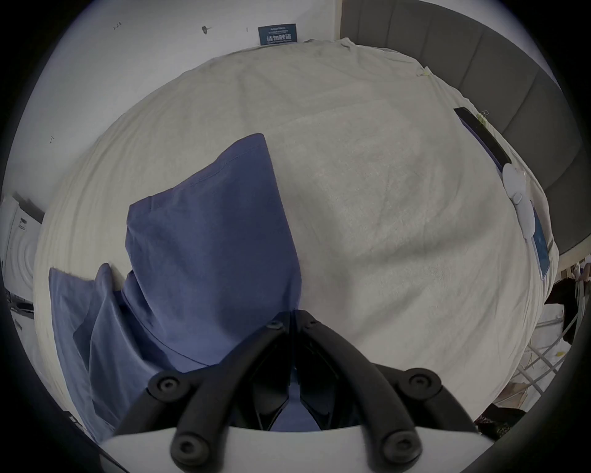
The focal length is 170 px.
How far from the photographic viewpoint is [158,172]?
0.16 m

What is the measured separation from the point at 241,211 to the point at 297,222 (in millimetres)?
44

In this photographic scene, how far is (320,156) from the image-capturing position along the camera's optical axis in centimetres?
15.1

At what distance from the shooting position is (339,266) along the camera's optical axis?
11.9 centimetres

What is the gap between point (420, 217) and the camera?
12.8 cm

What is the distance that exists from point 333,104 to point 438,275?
0.23 metres

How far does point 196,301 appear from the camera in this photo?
113mm

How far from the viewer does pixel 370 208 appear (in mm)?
133

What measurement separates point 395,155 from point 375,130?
42mm

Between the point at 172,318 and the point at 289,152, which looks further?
the point at 289,152

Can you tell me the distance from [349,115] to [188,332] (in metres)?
0.28

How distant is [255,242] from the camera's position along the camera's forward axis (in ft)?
0.41

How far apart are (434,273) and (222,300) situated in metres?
0.17

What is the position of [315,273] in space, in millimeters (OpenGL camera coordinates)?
(14, -25, -118)

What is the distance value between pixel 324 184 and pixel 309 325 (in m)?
0.11

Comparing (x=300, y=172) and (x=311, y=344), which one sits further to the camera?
(x=300, y=172)

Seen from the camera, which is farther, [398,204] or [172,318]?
[398,204]

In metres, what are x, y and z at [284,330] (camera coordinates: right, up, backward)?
(-0.006, -0.048, -0.082)

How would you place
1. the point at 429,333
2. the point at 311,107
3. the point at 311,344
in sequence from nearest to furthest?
the point at 311,344 < the point at 429,333 < the point at 311,107

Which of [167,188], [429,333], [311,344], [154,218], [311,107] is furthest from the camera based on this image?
[311,107]

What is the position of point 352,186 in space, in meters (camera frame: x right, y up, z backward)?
(0.048, 0.043, -0.140)

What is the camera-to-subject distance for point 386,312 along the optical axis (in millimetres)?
107

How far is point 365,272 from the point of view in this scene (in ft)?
0.38
